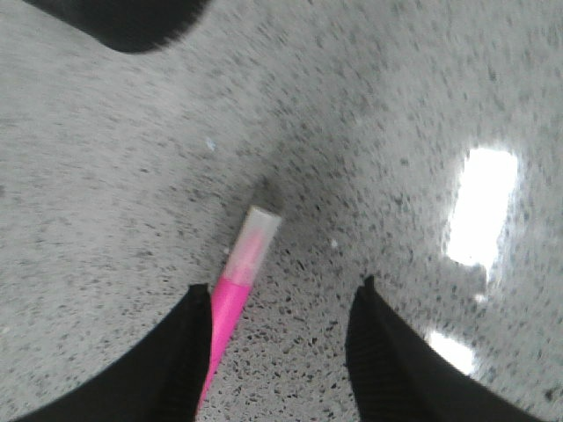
please estimate depth for the surface at (x=437, y=229)
=> ~0.19 m
what depth is the surface at (x=168, y=29) at
=> ~0.21 m
I want to know how far the surface at (x=76, y=56) is from the camera.
=> ~0.23 m
I'd like to know which is nearer the camera: the surface at (x=316, y=360) or the surface at (x=29, y=318).
=> the surface at (x=316, y=360)
depth of the surface at (x=473, y=370)
=> ~0.18 m
For this image, determine the depth of the surface at (x=69, y=309).
=> ~0.23 m
